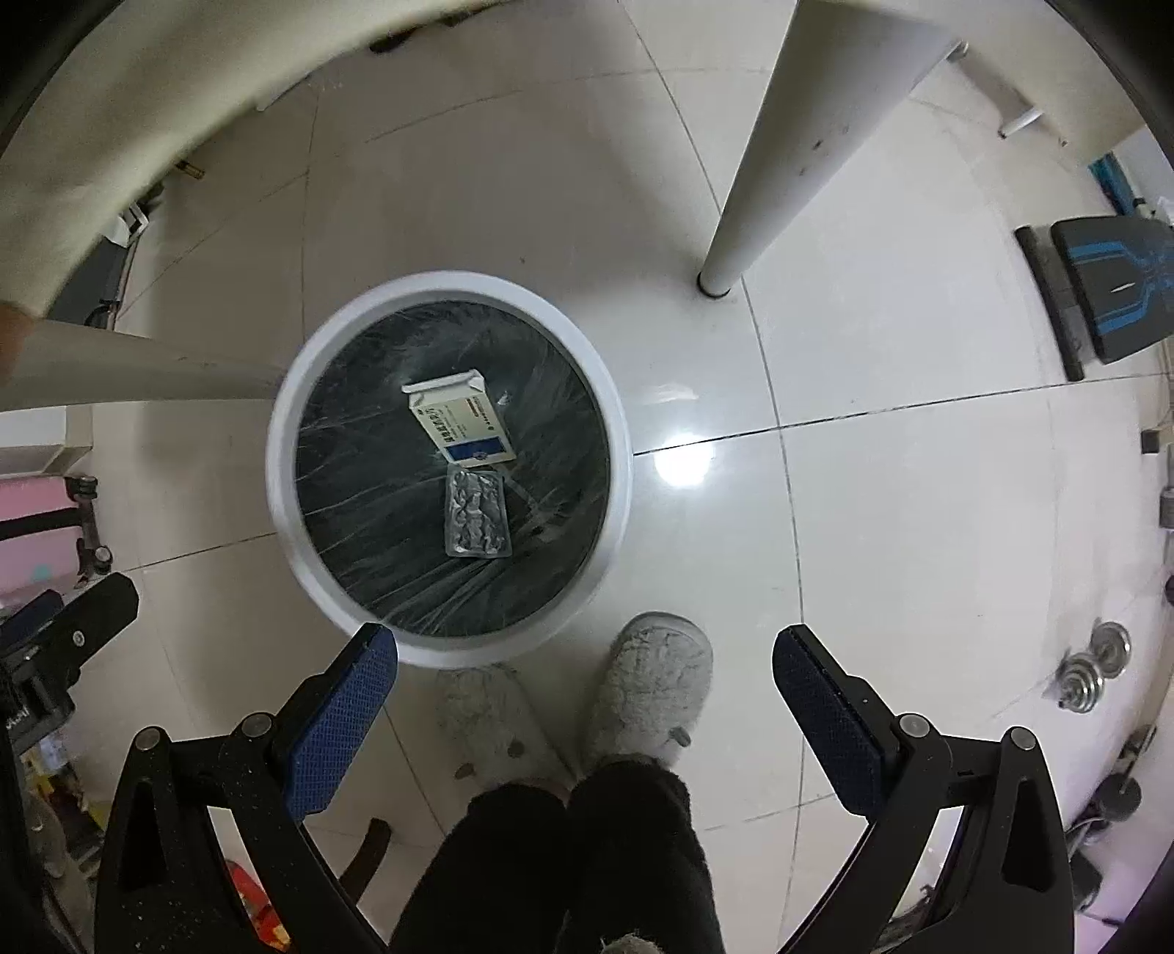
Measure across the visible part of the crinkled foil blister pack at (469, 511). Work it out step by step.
Real size ≈ 6.3 cm
Opposite edges: (445, 511), (506, 511)
Size in the image = 506 - 445 = 61 px
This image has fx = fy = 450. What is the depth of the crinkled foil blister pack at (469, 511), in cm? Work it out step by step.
Depth = focal length × real size / size in the image = 450 × 6.3 / 61 = 46.5 cm
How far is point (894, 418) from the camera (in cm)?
47.5
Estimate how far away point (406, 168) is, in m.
0.494
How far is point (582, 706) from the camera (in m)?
0.546
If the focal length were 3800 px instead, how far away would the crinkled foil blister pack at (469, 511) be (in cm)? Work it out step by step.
Depth = focal length × real size / size in the image = 3800 × 6.3 / 61 = 392.5 cm
